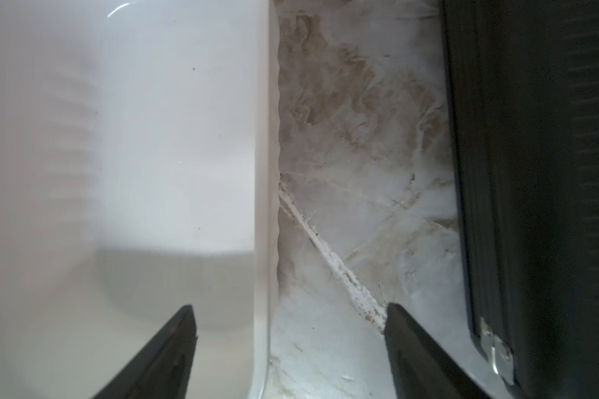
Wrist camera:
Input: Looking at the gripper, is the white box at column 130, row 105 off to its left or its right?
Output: left
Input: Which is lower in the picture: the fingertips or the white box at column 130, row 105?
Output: the fingertips
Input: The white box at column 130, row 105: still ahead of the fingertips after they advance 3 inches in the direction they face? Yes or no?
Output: yes
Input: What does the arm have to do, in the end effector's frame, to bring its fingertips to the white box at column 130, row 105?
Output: 4.6 inches left, 1.9 inches up, 4.7 inches forward
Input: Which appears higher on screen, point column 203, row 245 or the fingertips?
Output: point column 203, row 245
